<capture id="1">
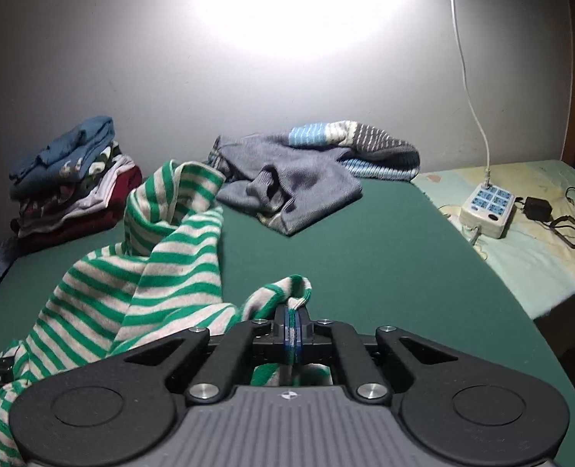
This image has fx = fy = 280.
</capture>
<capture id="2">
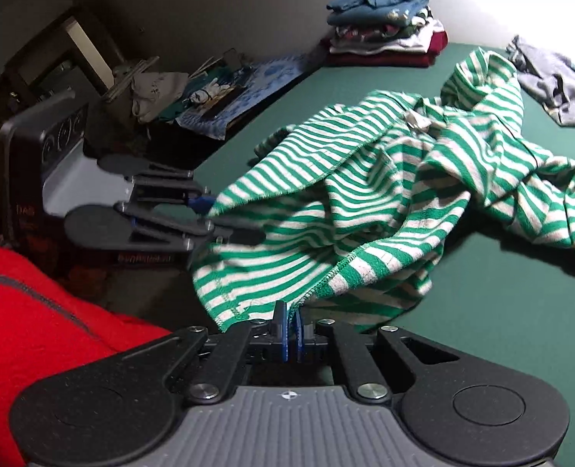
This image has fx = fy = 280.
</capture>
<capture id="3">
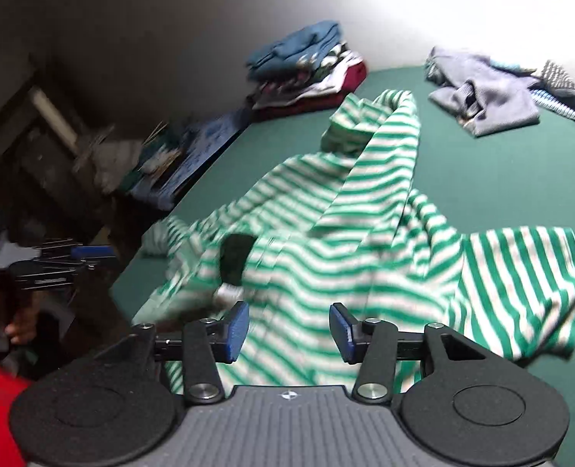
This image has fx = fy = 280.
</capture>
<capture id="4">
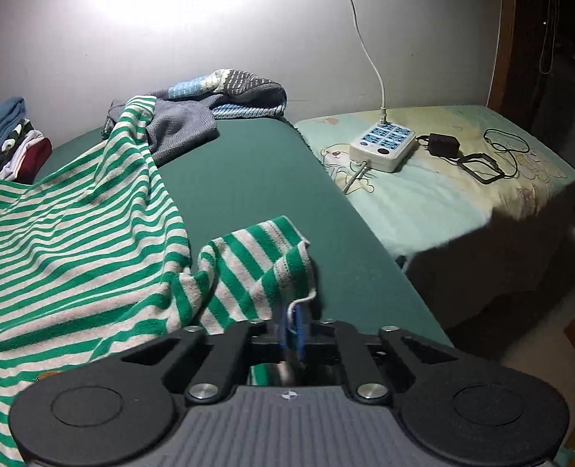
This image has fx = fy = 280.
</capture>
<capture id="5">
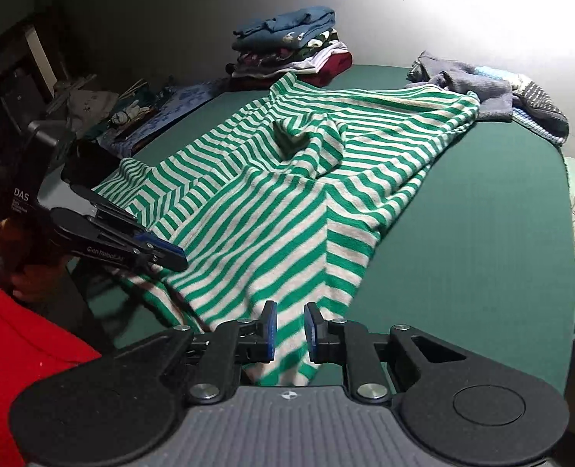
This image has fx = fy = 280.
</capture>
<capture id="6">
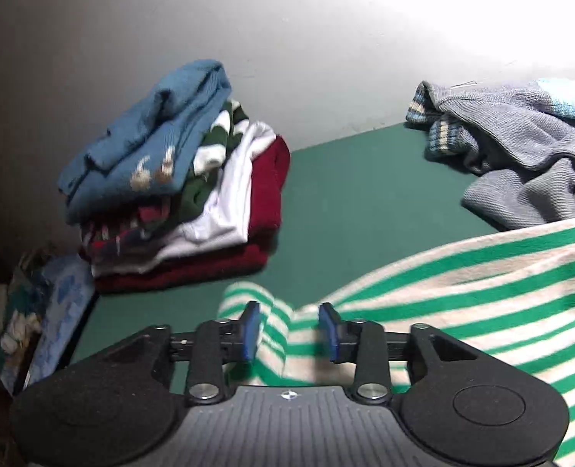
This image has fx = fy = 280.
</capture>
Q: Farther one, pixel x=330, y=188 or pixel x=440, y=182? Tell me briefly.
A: Comparing pixel x=330, y=188 with pixel x=440, y=182, the object at greater depth is pixel x=330, y=188.
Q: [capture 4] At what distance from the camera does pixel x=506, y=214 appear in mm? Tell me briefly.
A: The depth of pixel x=506, y=214 is 427 millimetres.
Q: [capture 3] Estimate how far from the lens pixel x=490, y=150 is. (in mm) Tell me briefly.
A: The camera is separated from pixel x=490, y=150 by 295 millimetres.
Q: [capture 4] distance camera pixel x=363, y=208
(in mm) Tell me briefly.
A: The distance from the camera to pixel x=363, y=208 is 435 millimetres.
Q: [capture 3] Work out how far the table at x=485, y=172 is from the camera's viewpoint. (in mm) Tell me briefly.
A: Measured from the camera, the table at x=485, y=172 is 280 millimetres away.
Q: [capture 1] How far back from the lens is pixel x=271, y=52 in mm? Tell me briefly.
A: Pixel x=271, y=52 has a depth from the camera of 496 millimetres.
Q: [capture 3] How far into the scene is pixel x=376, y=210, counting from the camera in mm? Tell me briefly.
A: Along the camera's viewing axis, pixel x=376, y=210 is 304 millimetres out.
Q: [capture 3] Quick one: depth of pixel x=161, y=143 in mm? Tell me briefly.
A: Pixel x=161, y=143 has a depth from the camera of 1024 millimetres.
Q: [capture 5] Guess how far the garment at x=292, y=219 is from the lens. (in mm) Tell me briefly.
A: Relative to the camera, the garment at x=292, y=219 sits at a depth of 262 millimetres.
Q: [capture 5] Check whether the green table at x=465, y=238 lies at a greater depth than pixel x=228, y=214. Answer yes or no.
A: no
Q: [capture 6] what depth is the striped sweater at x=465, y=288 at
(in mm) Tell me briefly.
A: The striped sweater at x=465, y=288 sits 143 millimetres from the camera.
